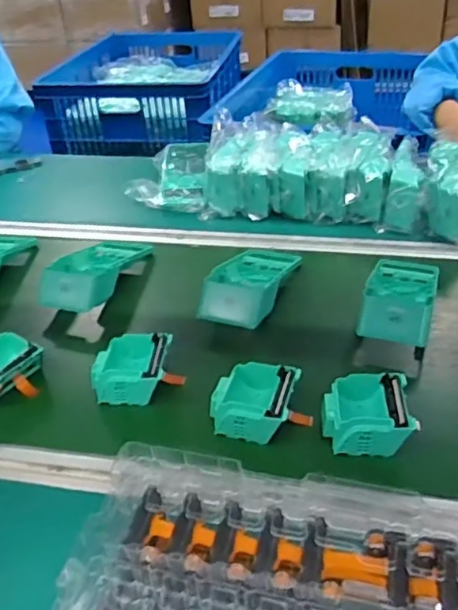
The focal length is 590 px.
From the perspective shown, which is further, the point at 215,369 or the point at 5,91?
the point at 5,91

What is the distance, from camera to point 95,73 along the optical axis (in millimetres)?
2031

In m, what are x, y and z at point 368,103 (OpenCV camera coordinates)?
(0.463, -0.670, 1.922)

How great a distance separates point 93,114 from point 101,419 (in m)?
1.282

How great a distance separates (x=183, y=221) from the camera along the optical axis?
1023 mm

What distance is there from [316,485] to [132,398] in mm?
242

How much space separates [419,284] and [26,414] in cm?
50.3

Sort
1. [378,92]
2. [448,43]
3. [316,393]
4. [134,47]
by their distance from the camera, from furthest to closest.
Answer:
[134,47]
[378,92]
[448,43]
[316,393]

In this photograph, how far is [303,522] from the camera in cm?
44.8

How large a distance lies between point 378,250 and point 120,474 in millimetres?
584

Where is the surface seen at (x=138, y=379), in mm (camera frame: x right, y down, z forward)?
(-93, 76, 609)

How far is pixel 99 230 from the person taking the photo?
0.963 metres

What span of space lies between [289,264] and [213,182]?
0.242 meters

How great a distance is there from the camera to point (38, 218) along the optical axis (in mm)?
1089

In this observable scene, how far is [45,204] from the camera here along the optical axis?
1122 millimetres

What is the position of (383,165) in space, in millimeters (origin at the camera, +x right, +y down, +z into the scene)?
(245, -222, 922)

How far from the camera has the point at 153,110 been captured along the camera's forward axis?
65.35 inches

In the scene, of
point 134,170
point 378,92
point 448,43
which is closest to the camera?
point 134,170

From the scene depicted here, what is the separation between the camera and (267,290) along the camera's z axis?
717 mm

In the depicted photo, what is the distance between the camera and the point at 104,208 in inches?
42.68

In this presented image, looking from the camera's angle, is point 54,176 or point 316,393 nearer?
point 316,393

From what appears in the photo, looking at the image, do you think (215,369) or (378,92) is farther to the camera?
(378,92)

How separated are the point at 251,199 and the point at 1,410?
1.688 feet
